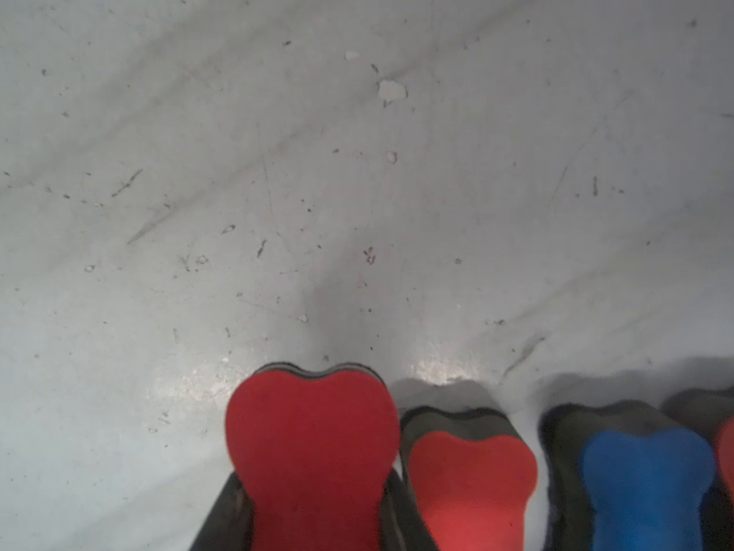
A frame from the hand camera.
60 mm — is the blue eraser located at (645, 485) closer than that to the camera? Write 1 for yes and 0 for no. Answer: 0
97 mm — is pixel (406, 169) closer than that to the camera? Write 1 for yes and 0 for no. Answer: 0
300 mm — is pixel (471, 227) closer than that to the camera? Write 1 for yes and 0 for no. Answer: 1
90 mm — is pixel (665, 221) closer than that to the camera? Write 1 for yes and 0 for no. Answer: 0
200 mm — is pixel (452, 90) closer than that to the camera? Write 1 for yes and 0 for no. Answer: 1
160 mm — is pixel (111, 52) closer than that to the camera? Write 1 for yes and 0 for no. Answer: 1
